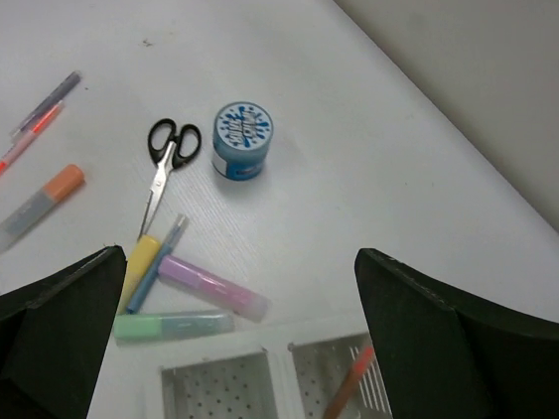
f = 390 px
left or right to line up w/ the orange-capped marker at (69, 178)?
left
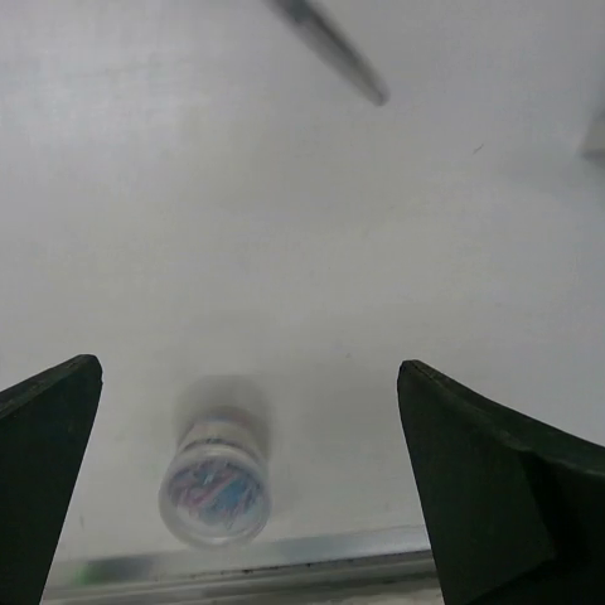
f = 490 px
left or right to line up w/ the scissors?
right
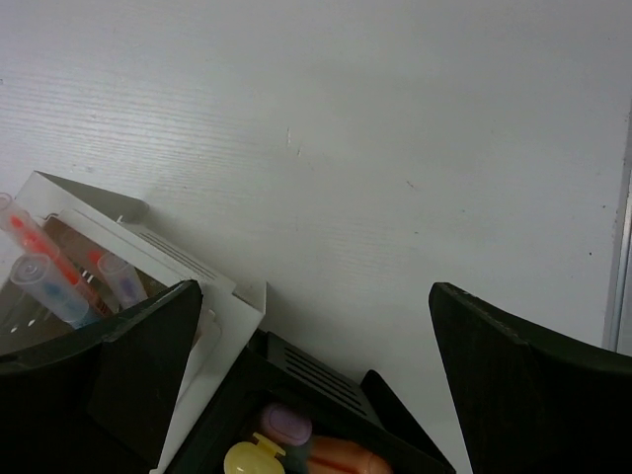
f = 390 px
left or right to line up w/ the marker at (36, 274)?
left
